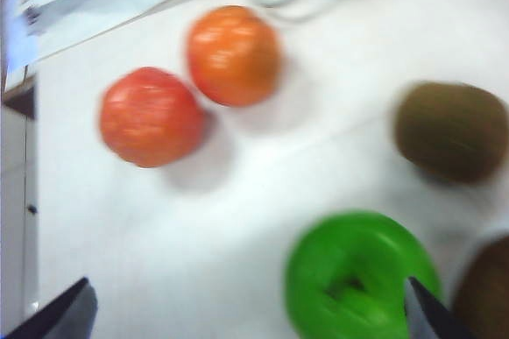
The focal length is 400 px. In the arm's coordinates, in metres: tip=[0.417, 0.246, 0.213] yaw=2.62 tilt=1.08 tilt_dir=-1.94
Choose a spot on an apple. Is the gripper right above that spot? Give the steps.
Apple: pixel (351, 264)
Where the gripper would land: (327, 317)
Error right in the picture ≈ 0.012 m
Error up in the picture ≈ 0.023 m
Picture right, in the arm's axes = (cos(yaw), sin(yaw)) = (cos(2.62), sin(2.62)) = (-0.867, 0.498)
Picture up, in the arm's axes = (-sin(yaw), cos(yaw)) = (-0.498, -0.867)
Move = error right * picture right + error up * picture up = 0.012 * (-0.867, 0.498) + 0.023 * (-0.498, -0.867) = (-0.022, -0.014) m
Target = tip + move = (0.417, 0.246) + (-0.022, -0.014) = (0.395, 0.232) m
Length of the move = sqrt((-0.022)^2 + (-0.014)^2) = 0.026 m
Lined up (within 0.02 m)? 0.026 >= 0.02, so no
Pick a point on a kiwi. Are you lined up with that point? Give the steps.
Kiwi: pixel (452, 126)
Where the gripper would land: (327, 317)
Error right in the picture ≈ 0.072 m
Error up in the picture ≈ 0.098 m
Picture right, in the arm's axes = (cos(yaw), sin(yaw)) = (cos(2.62), sin(2.62)) = (-0.867, 0.498)
Picture up, in the arm's axes = (-sin(yaw), cos(yaw)) = (-0.498, -0.867)
Move = error right * picture right + error up * picture up = 0.072 * (-0.867, 0.498) + 0.098 * (-0.498, -0.867) = (-0.111, -0.049) m
Target = tip + move = (0.417, 0.246) + (-0.111, -0.049) = (0.306, 0.197) m
Length of the move = sqrt((-0.111)^2 + (-0.049)^2) = 0.121 m
Lined up (within 0.02 m)? 0.121 >= 0.02, so no
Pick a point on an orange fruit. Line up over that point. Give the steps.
Orange fruit: pixel (234, 59)
Where the gripper would land: (327, 317)
Error right in the picture ≈ -0.061 m
Error up in the picture ≈ 0.163 m
Picture right, in the arm's axes = (cos(yaw), sin(yaw)) = (cos(2.62), sin(2.62)) = (-0.867, 0.498)
Picture up, in the arm's axes = (-sin(yaw), cos(yaw)) = (-0.498, -0.867)
Move = error right * picture right + error up * picture up = -0.061 * (-0.867, 0.498) + 0.163 * (-0.498, -0.867) = (-0.028, -0.172) m
Target = tip + move = (0.417, 0.246) + (-0.028, -0.172) = (0.389, 0.074) m
Length of the move = sqrt((-0.028)^2 + (-0.172)^2) = 0.174 m
Lined up already (within 0.02 m)? 0.174 >= 0.02, so no
